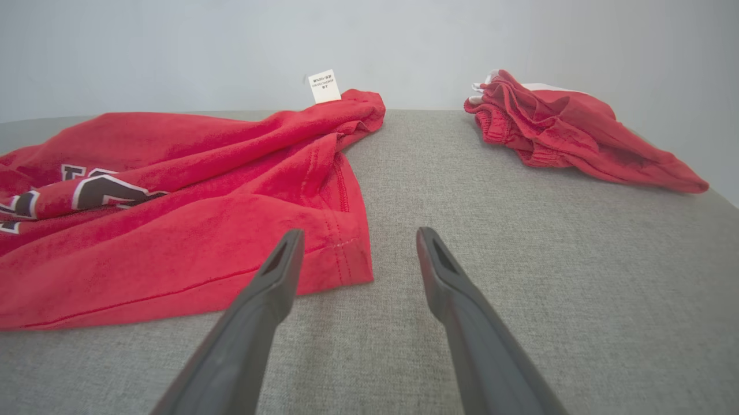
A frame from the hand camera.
Where along the depth axis is point column 159, row 79, counting from the camera? [cm] No need to be exact. Return JSON.
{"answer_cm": 52}
Where along the depth axis is point column 84, row 237, counting from the camera? [cm] No need to be exact. Return JSON.
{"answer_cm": 17}
Where along the depth axis is point column 241, row 59, counting from the camera? [cm] No need to be exact. Return JSON.
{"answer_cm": 49}
